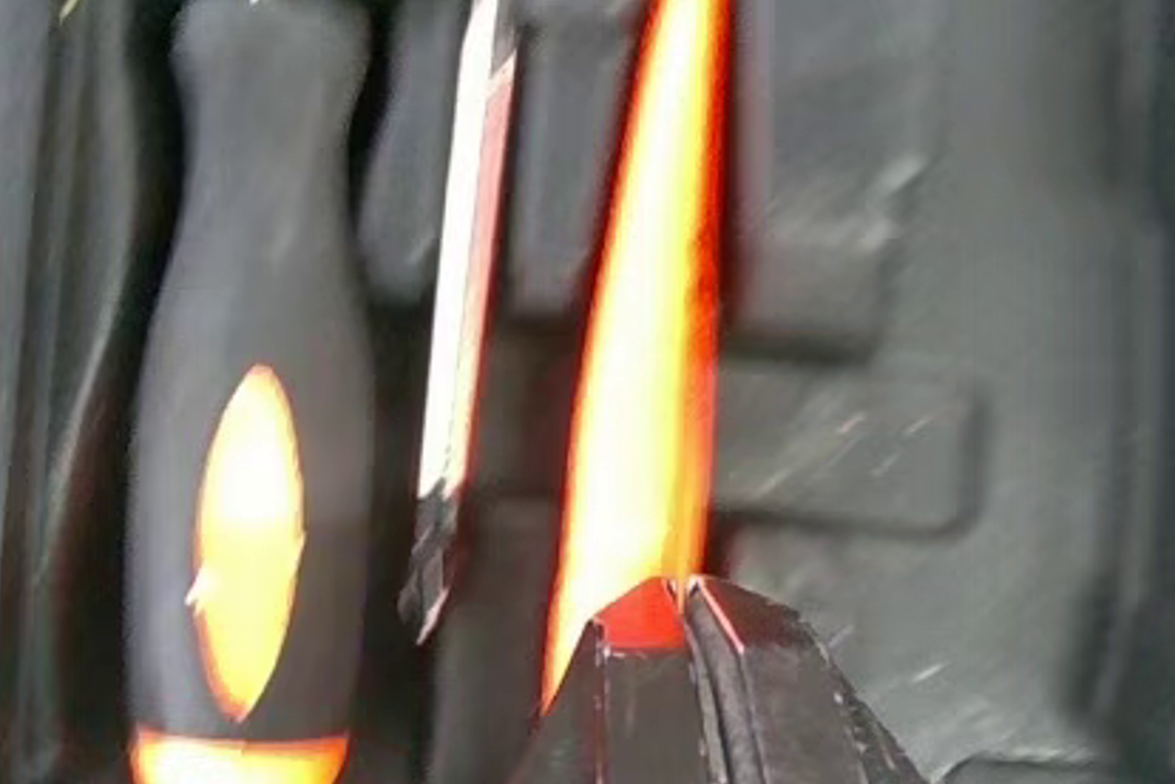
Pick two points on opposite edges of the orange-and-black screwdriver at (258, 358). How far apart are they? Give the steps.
Physical size: about 2.1 cm
Opposite edges: (145, 353), (366, 363)
Apparent size = sqrt((366 - 145)^2 + (363 - 353)^2) = 221 px
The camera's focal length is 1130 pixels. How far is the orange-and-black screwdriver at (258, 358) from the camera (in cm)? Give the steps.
Depth = focal length * physical size / apparent size = 1130 * 2.1 / 221 = 10.7 cm
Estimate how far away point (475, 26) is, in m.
0.110
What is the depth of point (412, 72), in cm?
11.0
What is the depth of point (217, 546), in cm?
10.2
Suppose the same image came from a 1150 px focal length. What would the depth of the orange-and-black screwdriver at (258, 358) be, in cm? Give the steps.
Depth = focal length * physical size / apparent size = 1150 * 2.1 / 221 = 10.9 cm
